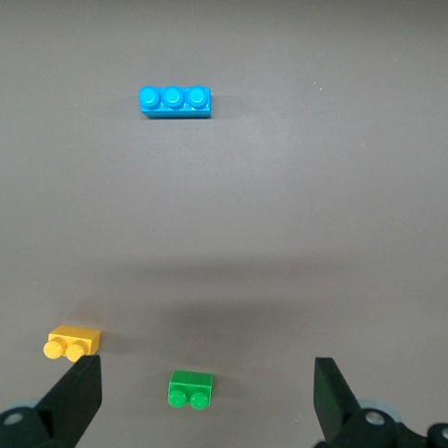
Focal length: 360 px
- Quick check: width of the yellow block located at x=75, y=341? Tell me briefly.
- To grasp the yellow block located at x=75, y=341, the gripper must open about 7.1cm.
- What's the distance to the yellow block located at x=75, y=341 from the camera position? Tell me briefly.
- The z-distance from the camera to the yellow block located at x=75, y=341 is 52.0cm.
